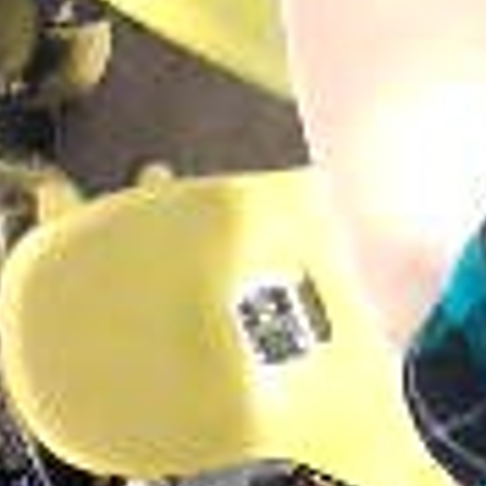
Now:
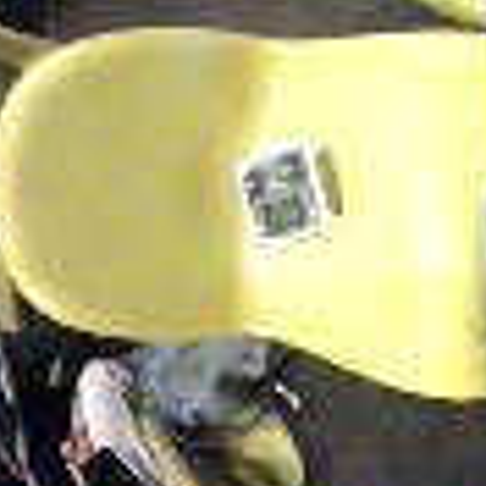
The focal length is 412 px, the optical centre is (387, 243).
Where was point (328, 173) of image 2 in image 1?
[314, 302]
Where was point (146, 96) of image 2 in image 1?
[128, 253]
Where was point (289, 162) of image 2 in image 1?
[274, 298]
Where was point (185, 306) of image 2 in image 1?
[191, 440]
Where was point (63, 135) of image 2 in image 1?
[57, 300]
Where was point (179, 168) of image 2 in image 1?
[172, 310]
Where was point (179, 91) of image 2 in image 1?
[159, 241]
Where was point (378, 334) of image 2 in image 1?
[378, 455]
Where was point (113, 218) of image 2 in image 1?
[115, 367]
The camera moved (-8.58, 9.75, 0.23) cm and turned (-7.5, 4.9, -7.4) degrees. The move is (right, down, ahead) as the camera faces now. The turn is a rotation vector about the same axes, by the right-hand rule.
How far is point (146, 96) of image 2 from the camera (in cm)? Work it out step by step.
Match in image 1: (128, 253)
Lens distortion: too large to triangulate
Depth: about 50.7 cm
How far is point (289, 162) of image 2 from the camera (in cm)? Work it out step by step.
Match in image 1: (274, 298)
Lens distortion: small
Corrected for the turn = (274, 298) rotated by (7.5, -4.9, 7.4) degrees = (233, 227)
Shift in y = 227 - 162 = 65 px
Pixels from centre = 227 - 243 = -16 px
Depth = (focal length * move down - pixels from centre * move ahead) / shift = (412 * 9.75 - (-16) * 0.23) / 65 = (4017 - (-3.68)) / 65 = 4020.68 / 65 = 61.9 cm
